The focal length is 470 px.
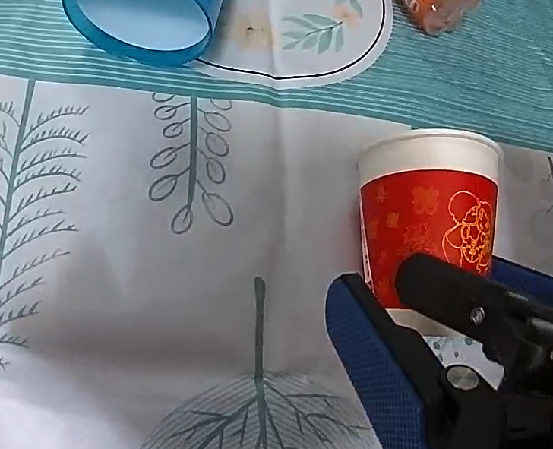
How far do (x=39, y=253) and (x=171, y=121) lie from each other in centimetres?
8.6

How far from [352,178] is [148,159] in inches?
3.97

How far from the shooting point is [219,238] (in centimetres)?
20.0

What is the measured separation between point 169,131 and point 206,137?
0.018 m

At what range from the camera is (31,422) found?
153mm

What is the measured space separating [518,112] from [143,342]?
0.936ft

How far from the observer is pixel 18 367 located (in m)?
0.157

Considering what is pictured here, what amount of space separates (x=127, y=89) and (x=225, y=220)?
7.9 centimetres

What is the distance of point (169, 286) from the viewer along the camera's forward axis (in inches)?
7.38

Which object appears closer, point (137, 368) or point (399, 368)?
point (399, 368)

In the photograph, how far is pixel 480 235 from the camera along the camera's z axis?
175 millimetres

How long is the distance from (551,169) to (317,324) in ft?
0.708

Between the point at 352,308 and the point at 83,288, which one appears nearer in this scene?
the point at 352,308

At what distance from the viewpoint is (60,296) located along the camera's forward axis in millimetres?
171

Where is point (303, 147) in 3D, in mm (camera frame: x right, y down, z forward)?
(14, -38, 229)

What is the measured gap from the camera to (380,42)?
0.898 feet

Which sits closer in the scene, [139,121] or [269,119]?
[139,121]

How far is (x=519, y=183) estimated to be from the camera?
27.5cm

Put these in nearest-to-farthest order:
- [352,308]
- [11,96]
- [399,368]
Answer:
[399,368], [352,308], [11,96]

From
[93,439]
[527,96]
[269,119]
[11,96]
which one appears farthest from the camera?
[527,96]

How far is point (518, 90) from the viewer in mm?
308

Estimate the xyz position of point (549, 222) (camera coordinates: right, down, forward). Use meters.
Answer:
(0.185, 0.006, 0.275)

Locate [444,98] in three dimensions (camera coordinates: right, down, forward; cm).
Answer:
(11.0, -7.4, 27.5)
